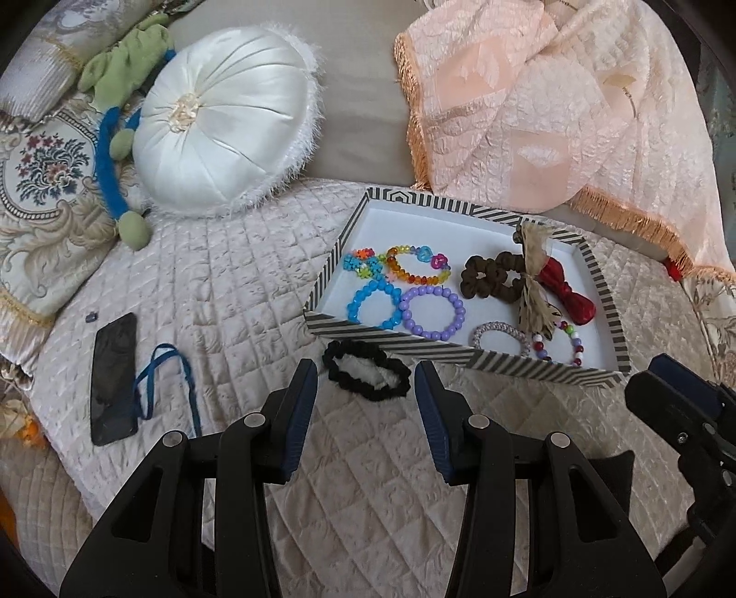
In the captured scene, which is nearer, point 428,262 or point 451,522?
point 451,522

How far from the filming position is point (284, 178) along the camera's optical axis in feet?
1.276

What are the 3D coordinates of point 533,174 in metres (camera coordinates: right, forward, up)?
(0.275, 0.368, 0.206)

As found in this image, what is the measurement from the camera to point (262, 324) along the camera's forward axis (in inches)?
10.77

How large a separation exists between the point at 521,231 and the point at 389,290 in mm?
156

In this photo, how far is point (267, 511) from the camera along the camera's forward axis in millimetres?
157

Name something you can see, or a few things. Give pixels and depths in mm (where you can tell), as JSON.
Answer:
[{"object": "white round cushion", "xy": [221, 120], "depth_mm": 321}, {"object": "striped tray", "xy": [391, 338], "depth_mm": 229}, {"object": "peach throw", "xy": [552, 101], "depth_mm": 295}, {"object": "black phone", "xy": [114, 377]}, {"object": "red bow", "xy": [566, 295], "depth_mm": 270}, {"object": "leopard bow", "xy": [536, 295], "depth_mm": 248}]

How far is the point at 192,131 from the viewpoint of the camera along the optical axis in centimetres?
32.9

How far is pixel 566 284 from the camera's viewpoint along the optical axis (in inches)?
10.84

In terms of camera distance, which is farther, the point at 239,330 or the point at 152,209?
the point at 152,209

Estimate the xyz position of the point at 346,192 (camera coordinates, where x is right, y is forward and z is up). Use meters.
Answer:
(-0.031, 0.461, 0.187)

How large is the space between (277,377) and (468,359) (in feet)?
0.542

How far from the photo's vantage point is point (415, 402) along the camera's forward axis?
22.0 cm

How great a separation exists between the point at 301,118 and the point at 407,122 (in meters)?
0.180

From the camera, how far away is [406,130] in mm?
420

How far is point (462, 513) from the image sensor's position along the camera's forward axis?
0.155 m

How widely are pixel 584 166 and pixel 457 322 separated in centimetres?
35.9
